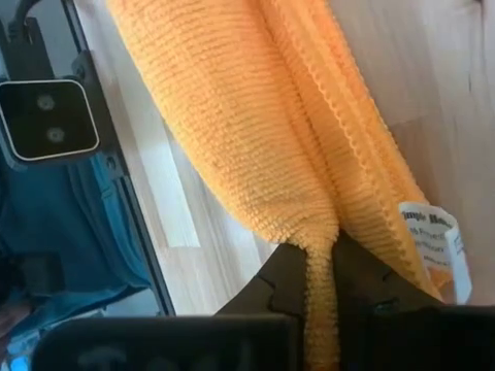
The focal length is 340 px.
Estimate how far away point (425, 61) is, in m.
0.08
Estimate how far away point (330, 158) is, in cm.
9.6
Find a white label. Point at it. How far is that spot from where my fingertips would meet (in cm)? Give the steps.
Where the fingertips would meet: pixel (308, 244), depth ≈ 10.9 cm
White label: pixel (438, 236), depth ≈ 8.5 cm
Ahead = object depth - fingertip depth = 8.5 - 10.9 = -2.4 cm
Right of the fingertips ≈ 3.1 cm
Down from the fingertips ≈ -0.6 cm
Straight-line distance = sqrt(ahead^2 + right^2 + down^2) = sqrt((-2.4)^2 + 3.1^2 + (-0.6)^2) = 4.0 cm
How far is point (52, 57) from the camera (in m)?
0.20
